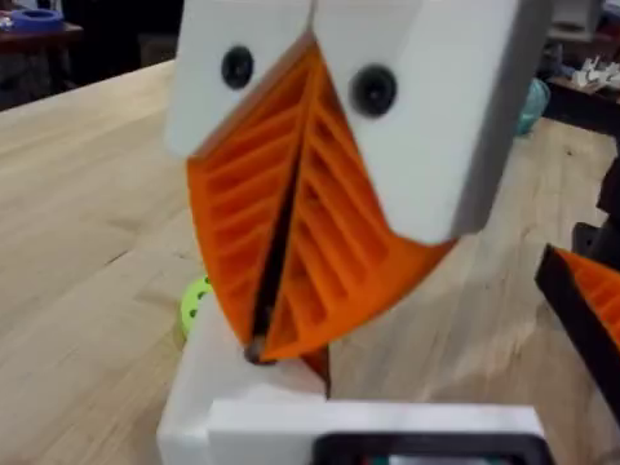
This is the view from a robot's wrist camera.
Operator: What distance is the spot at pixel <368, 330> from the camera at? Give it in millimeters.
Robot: 384
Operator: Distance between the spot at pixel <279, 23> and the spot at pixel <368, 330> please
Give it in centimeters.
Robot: 29.7
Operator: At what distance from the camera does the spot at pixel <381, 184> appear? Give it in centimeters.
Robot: 11.5
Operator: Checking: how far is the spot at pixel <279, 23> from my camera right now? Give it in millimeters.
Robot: 127
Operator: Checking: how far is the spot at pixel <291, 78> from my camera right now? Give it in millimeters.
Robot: 134
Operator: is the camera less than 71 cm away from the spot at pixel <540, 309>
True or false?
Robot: true
